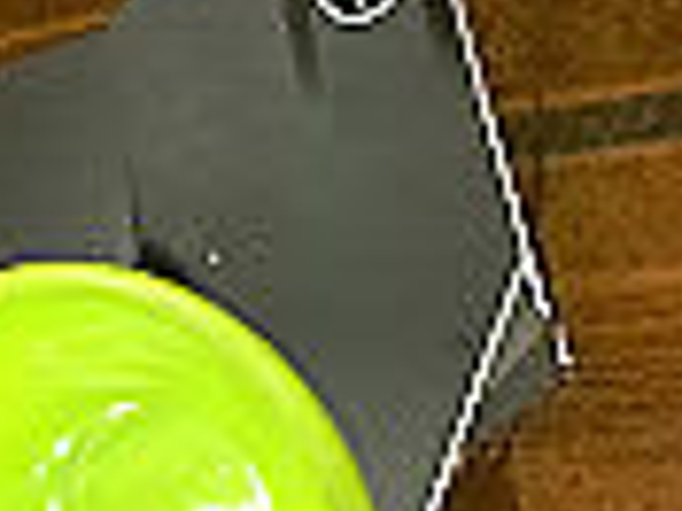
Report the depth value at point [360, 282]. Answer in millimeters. Maybe 426 millimeters.
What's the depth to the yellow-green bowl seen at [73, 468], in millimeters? Estimated at 160 millimeters.
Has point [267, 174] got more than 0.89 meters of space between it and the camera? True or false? false
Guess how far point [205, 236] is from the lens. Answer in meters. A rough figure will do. About 0.45 meters from the camera.
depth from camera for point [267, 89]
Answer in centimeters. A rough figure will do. I'd say 45 centimeters.
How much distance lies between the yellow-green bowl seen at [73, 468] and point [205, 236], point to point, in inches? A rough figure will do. 12 inches
